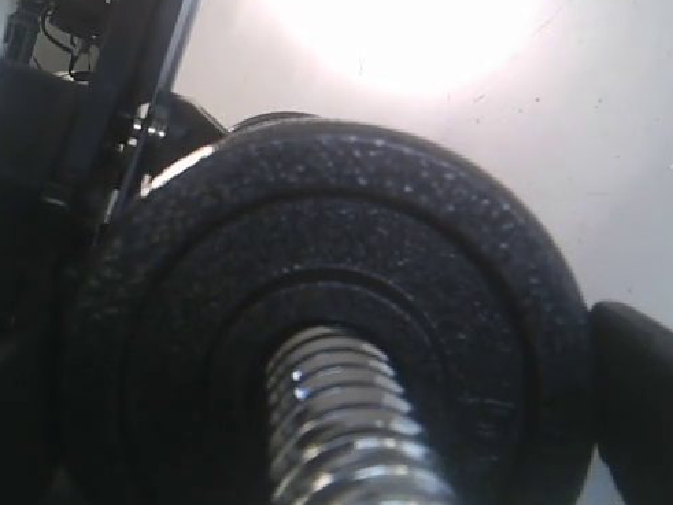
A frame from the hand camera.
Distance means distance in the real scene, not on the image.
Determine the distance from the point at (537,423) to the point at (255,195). approx. 2.1 inches
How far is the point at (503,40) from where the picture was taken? approx. 10.4 inches
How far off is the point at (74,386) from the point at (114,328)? approx. 0.4 inches
